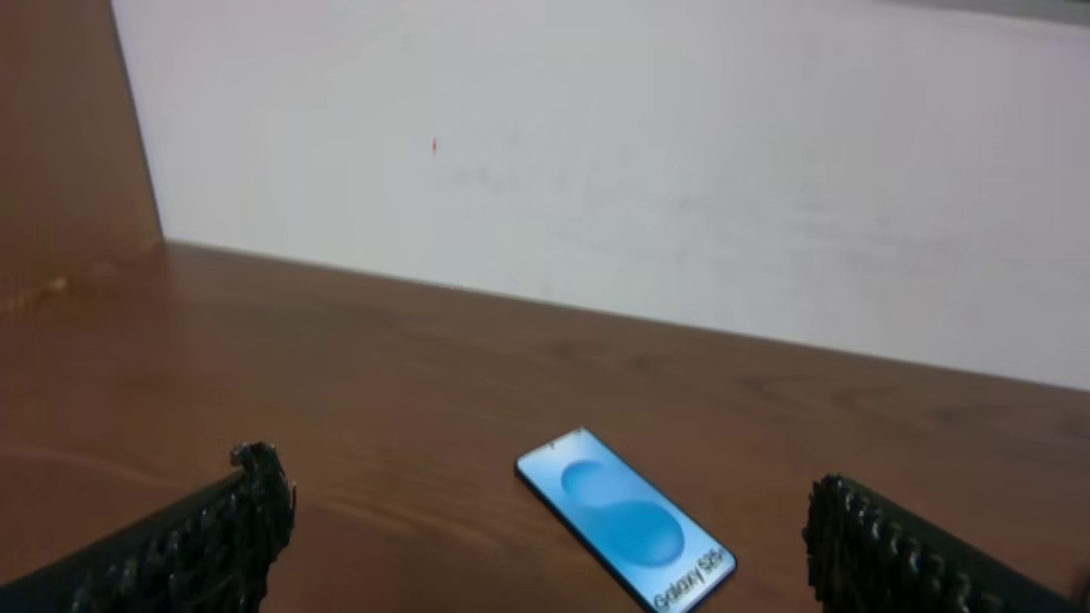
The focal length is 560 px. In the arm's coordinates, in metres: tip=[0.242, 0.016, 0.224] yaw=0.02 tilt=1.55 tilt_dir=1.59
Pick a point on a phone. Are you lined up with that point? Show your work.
Phone: pixel (656, 550)
Going straight down, the gripper lands: below the picture
Gap right in the picture: about 0.100 m
Gap up in the picture: about 0.181 m
Picture right, in the arm's axes = (cos(yaw), sin(yaw)) = (cos(0.02), sin(0.02)) = (1.000, 0.020)
Picture up, in the arm's axes = (-sin(yaw), cos(yaw)) = (-0.020, 1.000)
Move = gap right * picture right + gap up * picture up = 0.100 * (1.000, 0.020) + 0.181 * (-0.020, 1.000) = (0.096, 0.183) m
New position = tip + move = (0.242, 0.016) + (0.096, 0.183) = (0.338, 0.199) m
Distance to move = sqrt(0.096^2 + 0.183^2) = 0.207 m
Lined up (within 0.02 m)? 0.207 >= 0.02, so no
